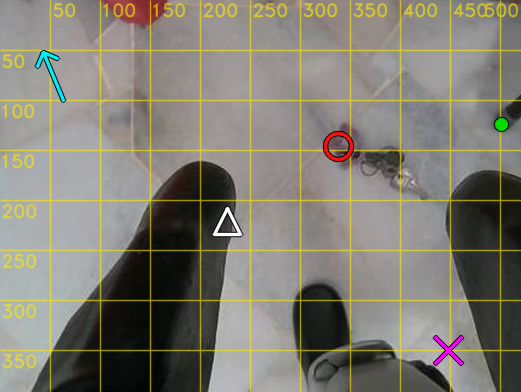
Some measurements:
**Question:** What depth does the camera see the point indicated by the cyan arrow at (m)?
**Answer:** 0.705 m.

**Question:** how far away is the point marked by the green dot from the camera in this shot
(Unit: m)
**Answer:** 0.641 m.

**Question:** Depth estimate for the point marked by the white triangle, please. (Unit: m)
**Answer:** 0.103 m.

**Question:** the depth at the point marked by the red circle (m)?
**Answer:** 0.660 m.

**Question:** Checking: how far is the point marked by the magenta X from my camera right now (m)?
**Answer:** 0.641 m.

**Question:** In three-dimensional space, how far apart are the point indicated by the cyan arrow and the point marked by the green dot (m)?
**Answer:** 0.639 m.

